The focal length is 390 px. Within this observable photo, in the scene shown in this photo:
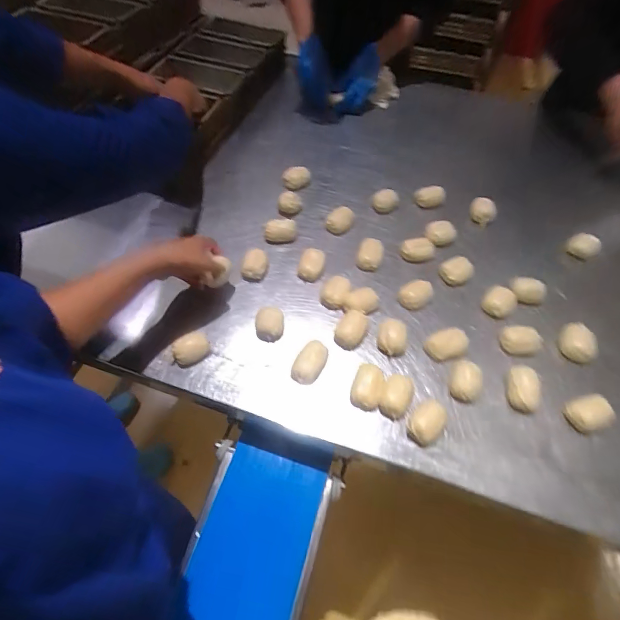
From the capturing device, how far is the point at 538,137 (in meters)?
1.169

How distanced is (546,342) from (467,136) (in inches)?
28.77

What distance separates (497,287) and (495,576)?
83.0 cm

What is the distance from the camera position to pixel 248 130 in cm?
100.9

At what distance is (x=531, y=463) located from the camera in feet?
1.725

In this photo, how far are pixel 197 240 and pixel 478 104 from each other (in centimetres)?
89.8

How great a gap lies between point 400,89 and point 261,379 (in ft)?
2.885

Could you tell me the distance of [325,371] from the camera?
1.969ft

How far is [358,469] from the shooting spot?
1.020m

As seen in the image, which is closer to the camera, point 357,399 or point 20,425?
point 20,425

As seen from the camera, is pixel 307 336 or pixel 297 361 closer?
pixel 297 361

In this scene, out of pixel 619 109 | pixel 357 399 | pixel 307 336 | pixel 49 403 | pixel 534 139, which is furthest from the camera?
pixel 534 139

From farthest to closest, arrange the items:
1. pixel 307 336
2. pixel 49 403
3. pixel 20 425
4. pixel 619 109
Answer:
1. pixel 619 109
2. pixel 307 336
3. pixel 49 403
4. pixel 20 425

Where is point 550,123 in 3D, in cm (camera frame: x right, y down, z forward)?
(72.3, -56.1, 117.1)

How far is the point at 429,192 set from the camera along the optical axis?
2.533 ft

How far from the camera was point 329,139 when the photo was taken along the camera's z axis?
94.0 centimetres

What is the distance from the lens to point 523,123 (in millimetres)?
1158

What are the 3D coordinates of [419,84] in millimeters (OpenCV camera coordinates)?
(287, -590, 1022)

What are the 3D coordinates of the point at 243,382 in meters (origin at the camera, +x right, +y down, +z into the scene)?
(-0.099, 0.108, 0.582)

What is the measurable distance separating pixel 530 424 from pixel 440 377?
136 millimetres

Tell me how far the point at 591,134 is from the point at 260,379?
82.3 cm

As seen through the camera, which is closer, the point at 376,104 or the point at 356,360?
the point at 356,360

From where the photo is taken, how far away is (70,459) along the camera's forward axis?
0.245 m
